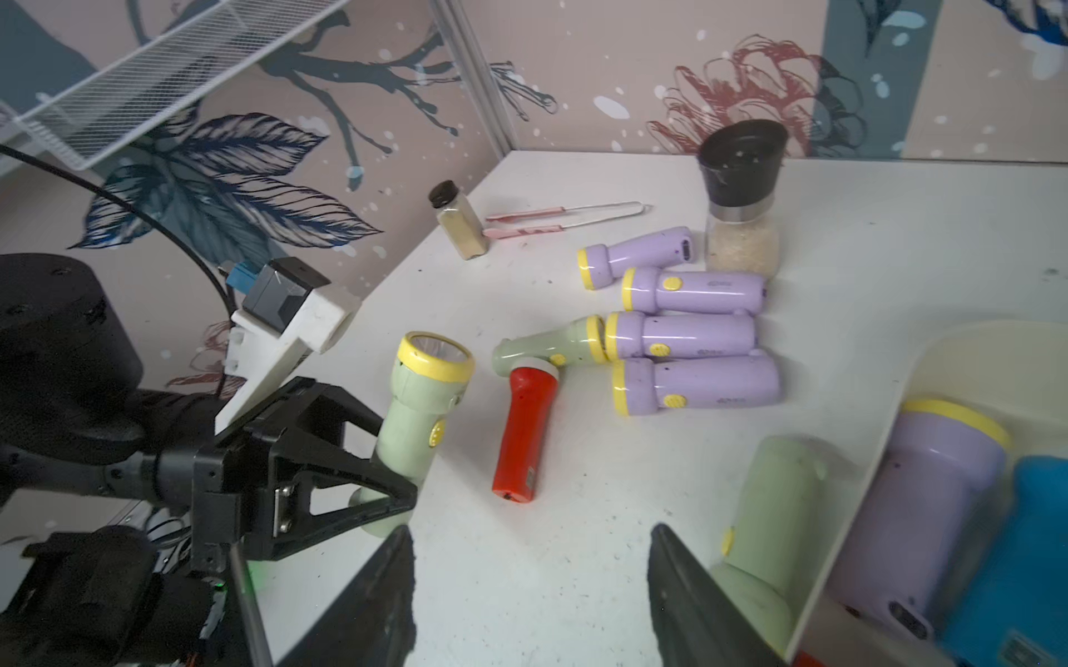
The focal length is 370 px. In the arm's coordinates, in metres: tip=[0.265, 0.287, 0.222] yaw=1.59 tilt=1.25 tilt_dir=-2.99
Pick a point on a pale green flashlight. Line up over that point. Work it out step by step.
Pale green flashlight: pixel (435, 362)
Spot straight below the gripper: (651, 644)
Error right in the picture ≈ -0.072 m
Error up in the picture ≈ 0.101 m
Picture right, in the arm's axes = (cos(yaw), sin(yaw)) = (cos(1.59), sin(1.59)) = (-0.019, 1.000)
Picture up, in the arm's axes = (-sin(yaw), cos(yaw)) = (-1.000, -0.019)
Move = error right × picture right + error up × picture up = -0.072 × (-0.019, 1.000) + 0.101 × (-1.000, -0.019) = (-0.100, -0.074) m
New position = tip + move = (0.265, 0.287) + (-0.100, -0.074) = (0.165, 0.213) m
Distance to move = √((-0.100)² + (-0.074)²) = 0.124 m
Lined up to begin with (within 0.02 m)? 0.124 ≥ 0.02, so no
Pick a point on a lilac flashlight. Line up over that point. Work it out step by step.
Lilac flashlight: pixel (662, 248)
Spot straight below the gripper: (651, 644)
Error right in the picture ≈ 0.080 m
Error up in the picture ≈ 0.303 m
Picture right, in the arm's axes = (cos(yaw), sin(yaw)) = (cos(1.59), sin(1.59)) = (-0.019, 1.000)
Picture up, in the arm's axes = (-sin(yaw), cos(yaw)) = (-1.000, -0.019)
Move = error right × picture right + error up × picture up = 0.080 × (-0.019, 1.000) + 0.303 × (-1.000, -0.019) = (-0.305, 0.074) m
New position = tip + move = (0.265, 0.287) + (-0.305, 0.074) = (-0.040, 0.361) m
Distance to move = √((-0.305)² + 0.074²) = 0.314 m
Lined up to begin with (within 0.02 m)? 0.314 ≥ 0.02, so no
